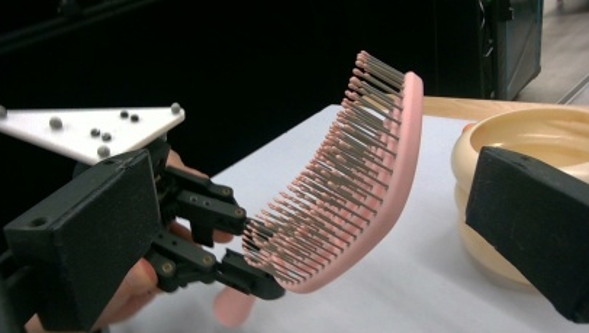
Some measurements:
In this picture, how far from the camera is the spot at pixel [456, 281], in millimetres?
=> 247 mm
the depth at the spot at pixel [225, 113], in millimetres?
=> 1201 mm
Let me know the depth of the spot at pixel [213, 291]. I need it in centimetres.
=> 32.1 cm
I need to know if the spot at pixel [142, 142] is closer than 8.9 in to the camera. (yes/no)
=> Yes
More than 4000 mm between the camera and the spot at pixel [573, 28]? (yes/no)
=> No
